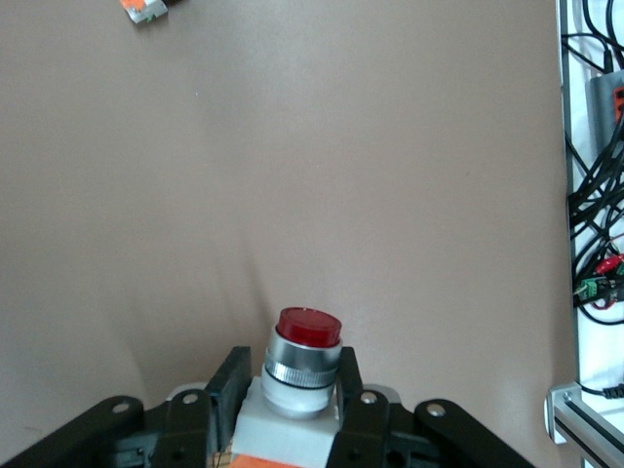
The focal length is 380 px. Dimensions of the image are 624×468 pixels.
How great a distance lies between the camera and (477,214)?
444mm

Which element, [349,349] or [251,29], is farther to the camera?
[251,29]

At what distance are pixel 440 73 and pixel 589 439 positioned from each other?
455 millimetres

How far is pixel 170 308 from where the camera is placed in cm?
43.8

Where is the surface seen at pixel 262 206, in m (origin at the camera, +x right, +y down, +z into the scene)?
(-0.059, -0.036, 0.424)

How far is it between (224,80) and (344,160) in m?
0.153

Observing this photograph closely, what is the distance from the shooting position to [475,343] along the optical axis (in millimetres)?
475

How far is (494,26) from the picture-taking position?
1.330ft

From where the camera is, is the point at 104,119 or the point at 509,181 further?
the point at 509,181

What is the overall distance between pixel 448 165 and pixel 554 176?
0.130 meters

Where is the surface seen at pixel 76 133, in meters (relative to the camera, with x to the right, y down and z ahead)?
(-0.252, -0.111, 0.395)

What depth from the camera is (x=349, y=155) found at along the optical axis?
0.420 m

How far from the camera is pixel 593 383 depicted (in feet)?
1.652

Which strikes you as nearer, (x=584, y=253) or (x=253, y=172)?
(x=253, y=172)

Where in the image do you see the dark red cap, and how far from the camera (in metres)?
[308, 327], 0.132 metres

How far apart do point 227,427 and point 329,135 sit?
34.0 cm

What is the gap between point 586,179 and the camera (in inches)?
17.38

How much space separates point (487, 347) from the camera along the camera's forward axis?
478 mm
